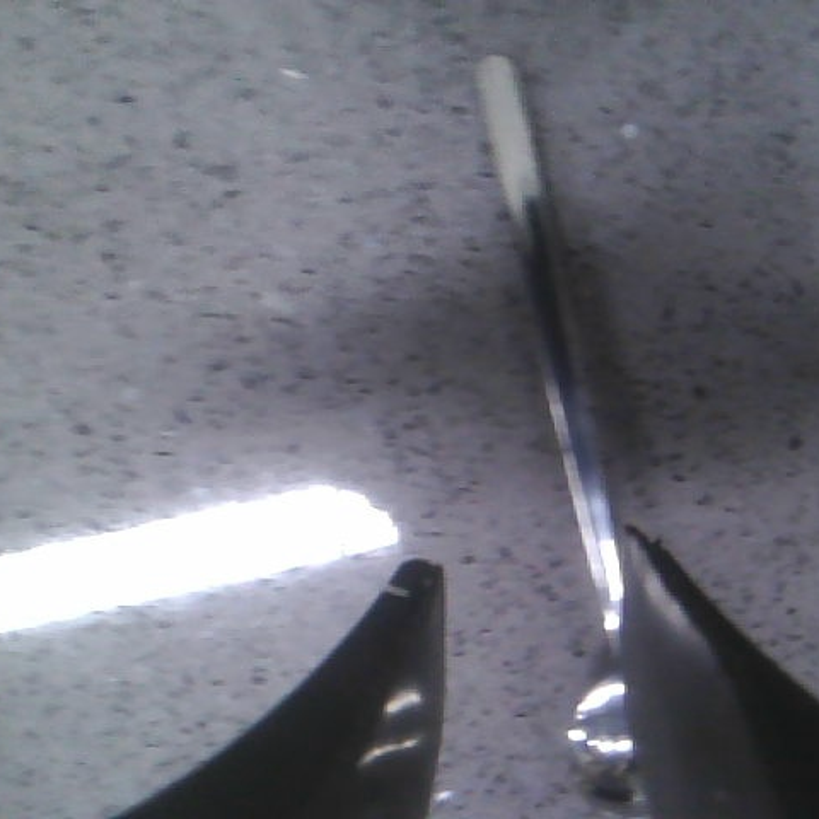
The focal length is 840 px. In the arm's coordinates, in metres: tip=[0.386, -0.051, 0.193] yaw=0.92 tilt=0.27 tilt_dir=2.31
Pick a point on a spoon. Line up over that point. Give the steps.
Spoon: at (601, 741)
Where the gripper would land: (522, 496)
Gap right in the picture ≈ 0.018 m
Gap up in the picture ≈ -0.062 m
Picture right, in the arm's axes = (cos(yaw), sin(yaw)) = (cos(0.92), sin(0.92)) = (0.606, 0.796)
Picture up, in the arm's axes = (-sin(yaw), cos(yaw)) = (-0.796, 0.606)
Move = gap right · picture right + gap up · picture up = 0.018 · (0.606, 0.796) + (-0.062) · (-0.796, 0.606) = (0.060, -0.023) m
New position = tip + move = (0.386, -0.051) + (0.060, -0.023) = (0.446, -0.074) m
Distance to move = √(0.060² + (-0.023)²) = 0.064 m
Lined up before moving (within 0.02 m)? 0.064 ≥ 0.02, so no
